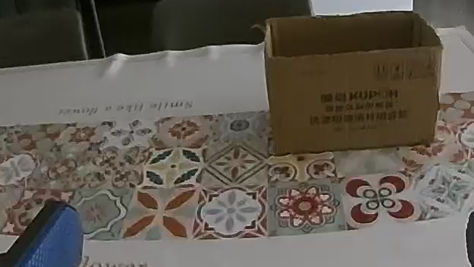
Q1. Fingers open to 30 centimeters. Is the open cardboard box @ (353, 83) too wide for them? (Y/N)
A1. N

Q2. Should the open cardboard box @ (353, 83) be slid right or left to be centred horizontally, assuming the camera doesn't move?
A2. left

